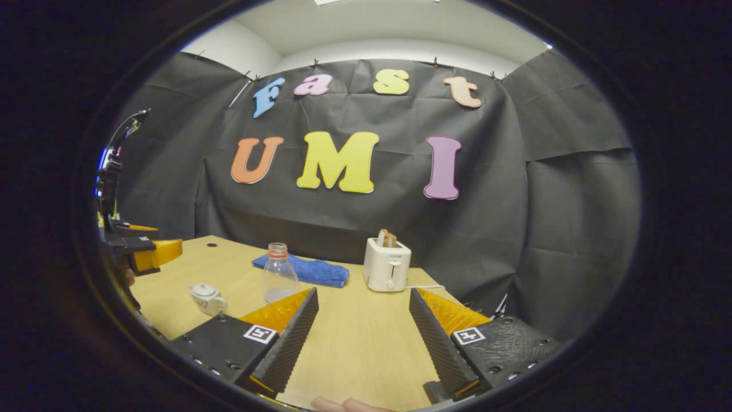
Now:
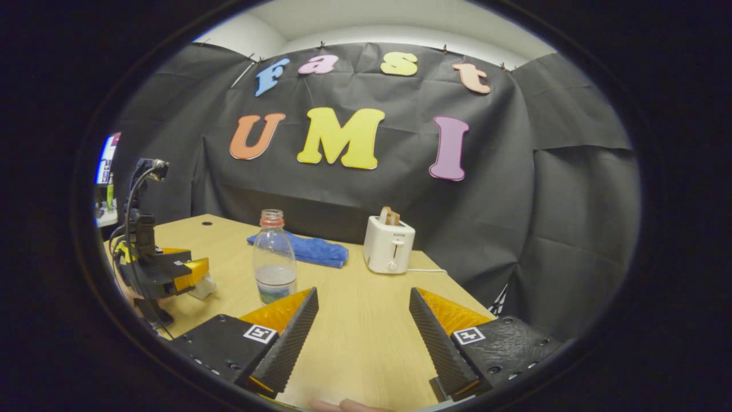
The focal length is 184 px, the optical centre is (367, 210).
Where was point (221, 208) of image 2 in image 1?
[225, 230]
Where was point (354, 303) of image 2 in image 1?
[355, 321]
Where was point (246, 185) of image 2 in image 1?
[248, 208]
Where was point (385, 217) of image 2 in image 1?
[383, 239]
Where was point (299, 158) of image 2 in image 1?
[299, 183]
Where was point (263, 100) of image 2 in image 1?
[261, 122]
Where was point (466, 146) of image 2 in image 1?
[459, 164]
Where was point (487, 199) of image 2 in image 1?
[482, 215]
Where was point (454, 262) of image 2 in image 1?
[452, 277]
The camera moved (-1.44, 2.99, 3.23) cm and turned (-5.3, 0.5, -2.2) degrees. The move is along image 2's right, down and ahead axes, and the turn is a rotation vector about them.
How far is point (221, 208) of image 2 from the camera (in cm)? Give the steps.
In image 1: (225, 230)
Lens distortion: too large to triangulate
Depth ~ 84.3 cm
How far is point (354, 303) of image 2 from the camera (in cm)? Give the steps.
In image 1: (355, 321)
Lens distortion: too large to triangulate
Depth ~ 36.0 cm
